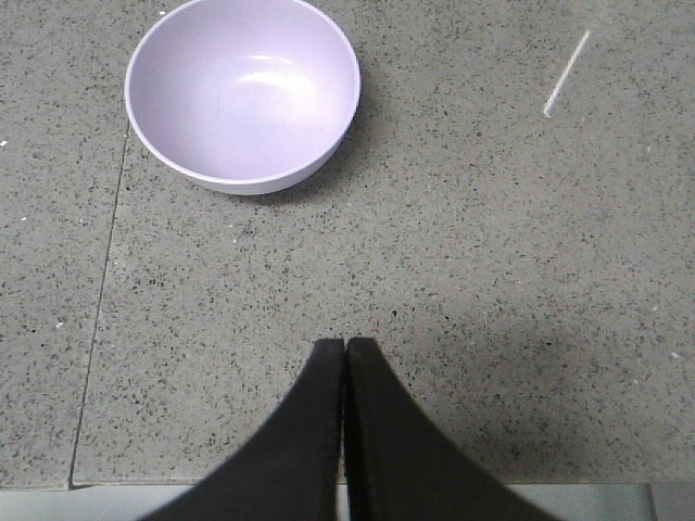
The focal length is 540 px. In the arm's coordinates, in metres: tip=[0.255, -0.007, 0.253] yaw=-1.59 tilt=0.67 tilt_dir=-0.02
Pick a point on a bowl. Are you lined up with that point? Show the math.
Bowl: pixel (242, 87)
Where the gripper would land, going straight down: (339, 399)
Gap right in the image ≈ -0.067 m
Gap up in the image ≈ 0.198 m
Image right, in the arm's axes = (cos(yaw), sin(yaw)) = (cos(-1.59), sin(-1.59)) = (-0.019, -1.000)
Image up, in the arm's axes = (-sin(yaw), cos(yaw)) = (1.000, -0.019)
Move = gap right · image right + gap up · image up = -0.067 · (-0.019, -1.000) + 0.198 · (1.000, -0.019) = (0.199, 0.063) m
Target = tip + move = (0.255, -0.007) + (0.199, 0.063) = (0.454, 0.056) m
Distance to move = √(0.199² + 0.063²) = 0.209 m
Lined up (within 0.02 m)? 0.209 ≥ 0.02, so no
